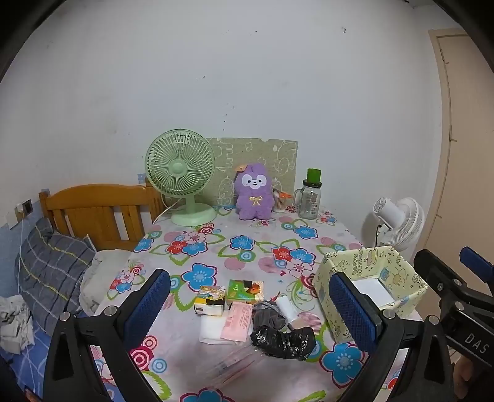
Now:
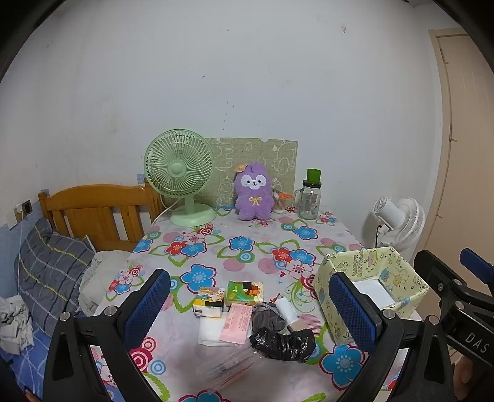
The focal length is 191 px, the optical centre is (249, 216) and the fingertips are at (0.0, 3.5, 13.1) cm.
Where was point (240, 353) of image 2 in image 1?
[240, 350]
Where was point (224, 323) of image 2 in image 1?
[225, 322]
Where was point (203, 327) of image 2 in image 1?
[204, 326]
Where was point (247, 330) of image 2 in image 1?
[247, 328]
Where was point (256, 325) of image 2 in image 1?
[256, 323]
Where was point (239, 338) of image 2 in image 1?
[240, 336]
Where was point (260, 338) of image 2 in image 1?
[261, 336]
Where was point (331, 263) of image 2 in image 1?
[331, 262]
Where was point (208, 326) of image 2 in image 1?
[209, 324]
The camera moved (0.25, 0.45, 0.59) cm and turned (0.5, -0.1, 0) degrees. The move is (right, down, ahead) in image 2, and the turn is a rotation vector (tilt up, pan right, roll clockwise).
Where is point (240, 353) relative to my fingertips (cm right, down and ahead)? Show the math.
Same point in image 1: (240, 350)
Lens distortion: too large to triangulate
Depth ≈ 25.1 cm
Right of the camera ≈ -1.4 cm
Down from the camera ≈ 22.2 cm
Offset = (right, down, depth) − fingertips = (-1.4, 22.2, 25.1) − (0.0, 3.5, 13.1) = (-1.4, 18.7, 12.0) cm
Between the fingers? no
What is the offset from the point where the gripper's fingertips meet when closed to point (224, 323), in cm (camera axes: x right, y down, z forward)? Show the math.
Same point in image 1: (225, 322)
Lens distortion: too large to triangulate
Depth ≈ 27.4 cm
Right of the camera ≈ -3.9 cm
Down from the camera ≈ 17.5 cm
Offset = (right, down, depth) − fingertips = (-3.9, 17.5, 27.4) − (0.0, 3.5, 13.1) = (-3.9, 14.0, 14.3) cm
Between the fingers? no
